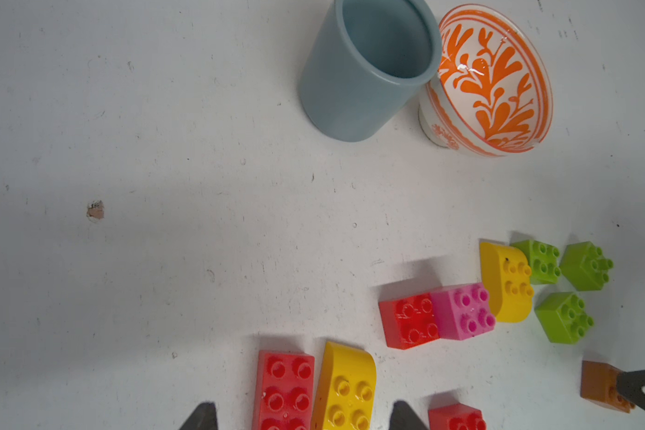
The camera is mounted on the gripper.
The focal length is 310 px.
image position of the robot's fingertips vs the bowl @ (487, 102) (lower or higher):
Lower.
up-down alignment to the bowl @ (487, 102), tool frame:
Up: 6.2 centimetres.
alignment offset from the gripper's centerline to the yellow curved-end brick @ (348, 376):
Right: 3.8 centimetres, then down: 7.7 centimetres.
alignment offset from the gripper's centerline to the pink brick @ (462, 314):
Right: 11.8 centimetres, then down: 5.3 centimetres.
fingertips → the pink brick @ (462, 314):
16.6 centimetres.
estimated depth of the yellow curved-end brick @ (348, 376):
19.9 centimetres.
